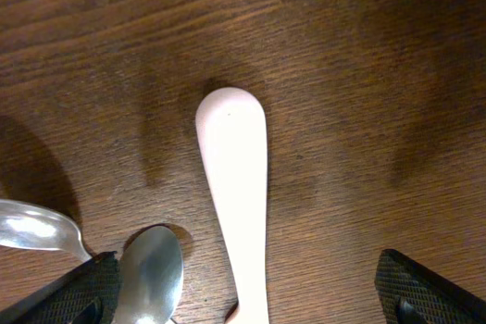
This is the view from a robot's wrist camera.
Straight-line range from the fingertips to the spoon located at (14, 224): 3.2 inches.
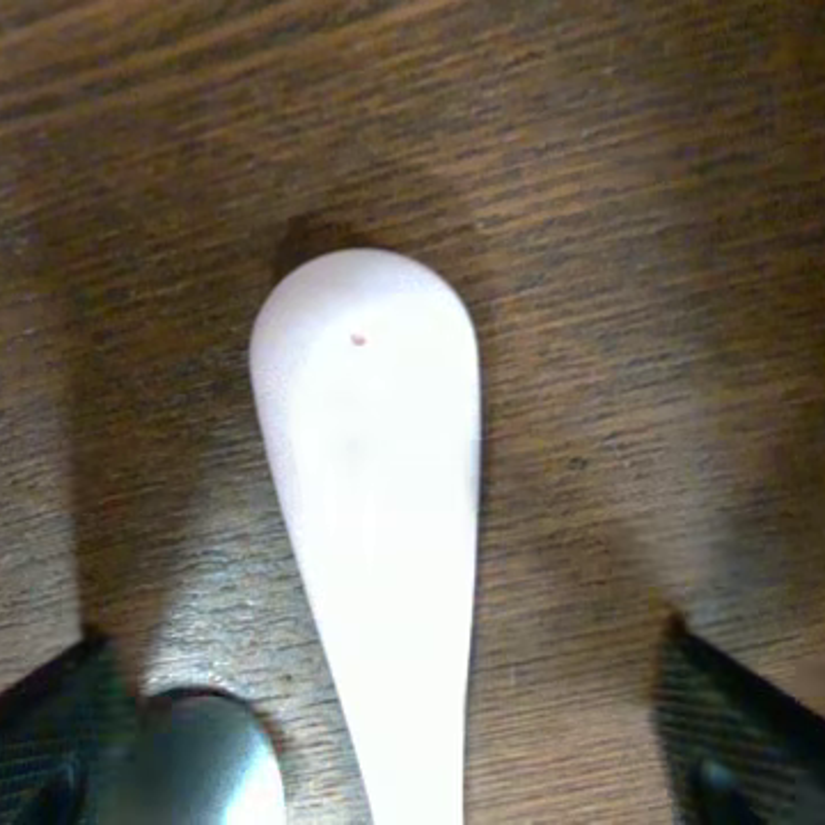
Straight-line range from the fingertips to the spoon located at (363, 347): 1.8 inches.
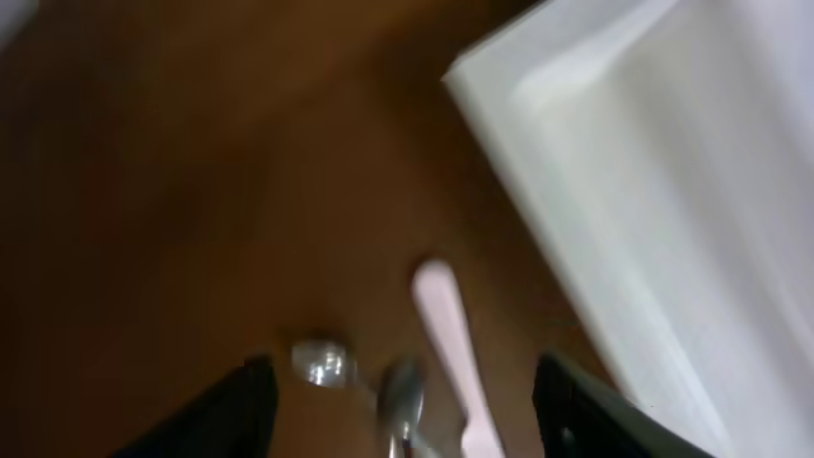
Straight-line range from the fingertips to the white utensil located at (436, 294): 5.5 inches.
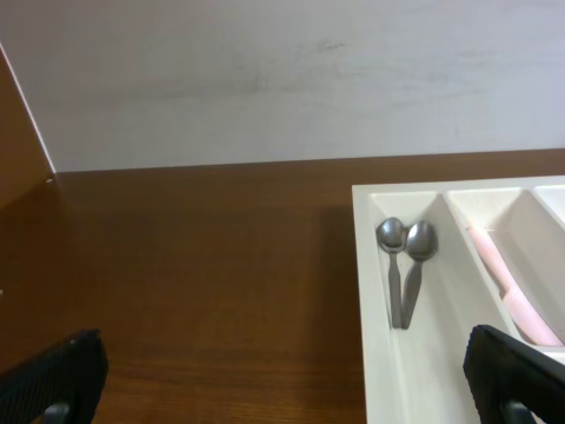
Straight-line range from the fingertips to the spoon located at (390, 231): 12.6 inches.
